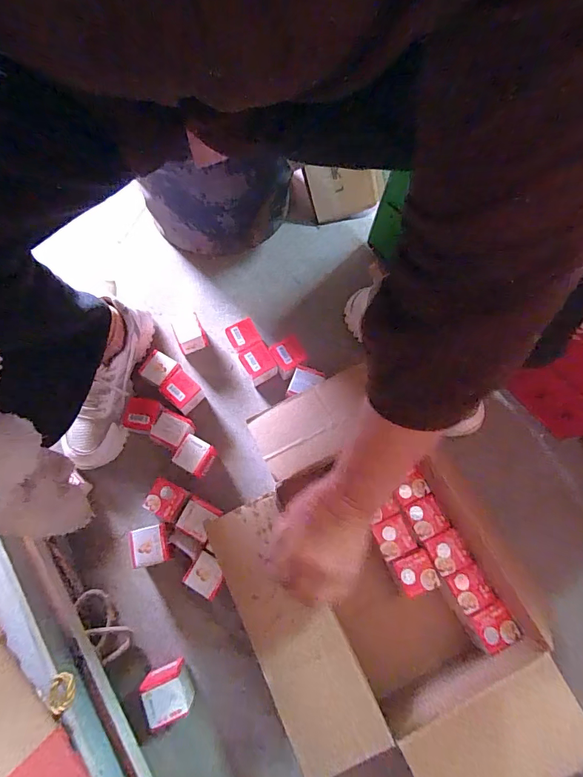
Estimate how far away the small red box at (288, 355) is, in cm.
58.4
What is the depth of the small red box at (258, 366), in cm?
58.8
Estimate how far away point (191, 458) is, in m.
0.525
